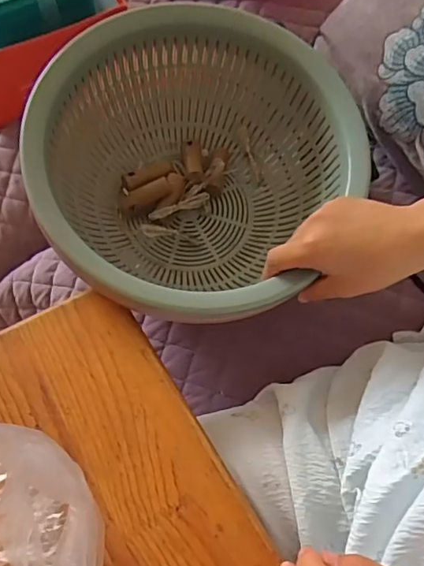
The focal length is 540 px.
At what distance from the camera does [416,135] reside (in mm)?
563

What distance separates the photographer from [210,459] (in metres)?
0.378

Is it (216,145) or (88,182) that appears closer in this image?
(88,182)

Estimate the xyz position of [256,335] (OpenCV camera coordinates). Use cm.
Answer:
(4.3, 5.4, 53.0)

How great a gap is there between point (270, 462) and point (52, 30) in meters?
0.503

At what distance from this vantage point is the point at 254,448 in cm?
41.3

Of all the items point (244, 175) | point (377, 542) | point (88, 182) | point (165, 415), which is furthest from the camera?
point (244, 175)

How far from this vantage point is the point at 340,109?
505 mm

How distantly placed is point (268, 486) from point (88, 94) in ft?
1.245

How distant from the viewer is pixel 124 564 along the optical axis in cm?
33.9

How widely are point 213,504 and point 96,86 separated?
385 mm

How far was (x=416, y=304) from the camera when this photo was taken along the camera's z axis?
1.781 feet

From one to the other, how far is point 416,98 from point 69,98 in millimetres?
330

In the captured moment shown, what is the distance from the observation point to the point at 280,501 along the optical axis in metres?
0.396

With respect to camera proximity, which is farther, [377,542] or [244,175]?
[244,175]

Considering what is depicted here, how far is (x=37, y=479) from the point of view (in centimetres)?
28.2

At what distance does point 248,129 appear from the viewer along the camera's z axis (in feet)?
1.907

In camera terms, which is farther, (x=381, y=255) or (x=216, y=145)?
(x=216, y=145)

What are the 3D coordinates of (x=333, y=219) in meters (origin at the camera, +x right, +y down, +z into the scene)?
(0.087, -0.044, 0.403)

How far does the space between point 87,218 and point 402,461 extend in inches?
13.44

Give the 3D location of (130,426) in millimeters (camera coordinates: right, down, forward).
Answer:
(-61, 107, 388)

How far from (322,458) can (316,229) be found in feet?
0.560

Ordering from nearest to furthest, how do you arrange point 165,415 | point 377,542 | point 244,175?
point 377,542, point 165,415, point 244,175
